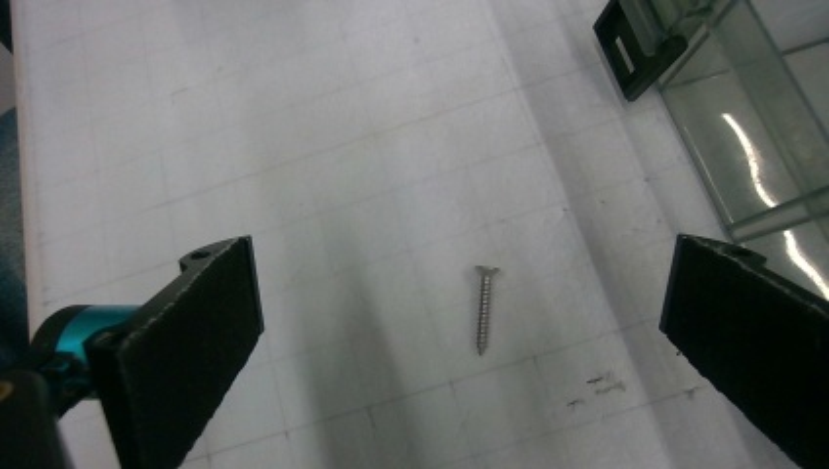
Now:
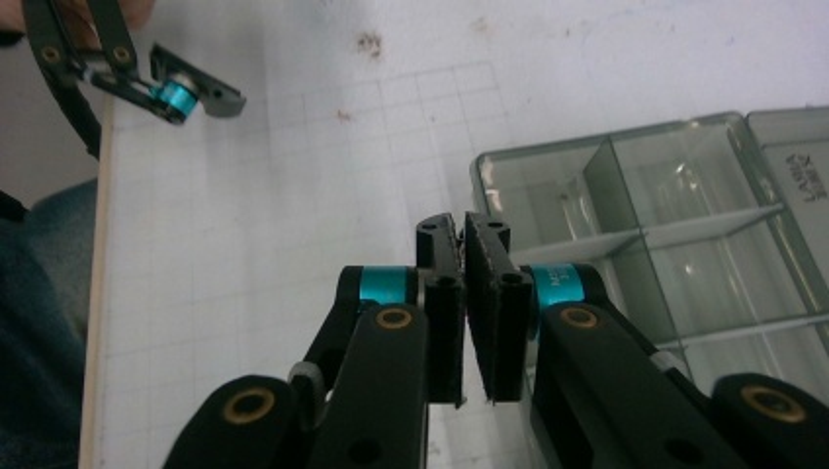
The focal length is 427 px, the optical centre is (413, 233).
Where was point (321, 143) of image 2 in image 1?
out of view
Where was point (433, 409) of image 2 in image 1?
[598, 317]
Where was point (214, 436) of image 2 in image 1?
on the gripper
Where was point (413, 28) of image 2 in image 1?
out of view
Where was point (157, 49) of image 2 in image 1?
moved
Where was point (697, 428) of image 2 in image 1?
on the gripper
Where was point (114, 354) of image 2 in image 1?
[56, 298]
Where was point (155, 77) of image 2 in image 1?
moved
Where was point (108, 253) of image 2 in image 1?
[29, 149]
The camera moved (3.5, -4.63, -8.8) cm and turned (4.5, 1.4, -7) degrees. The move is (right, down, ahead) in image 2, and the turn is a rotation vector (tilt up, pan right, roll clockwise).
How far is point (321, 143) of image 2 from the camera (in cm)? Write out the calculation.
In image 1: out of view, so can't triangulate
Estimated depth ≈ 25.4 cm
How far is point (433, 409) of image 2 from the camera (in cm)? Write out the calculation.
In image 1: (598, 317)
Lens distortion: small
Without the rotation = (598, 317) rotated by (-4.5, -1.4, 7) degrees = (576, 373)
Shift in x = 576 − 433 = 143 px
Pixels from centre = 576 − 413 = 163 px
Depth = (focal length × move right − pixels from centre × move ahead) ÷ shift = (427 × 3.5 − 163 × (-8.8)) ÷ 143 = (1494.5 − (-1434.4)) ÷ 143 = 2928.9 ÷ 143 = 20.5 cm
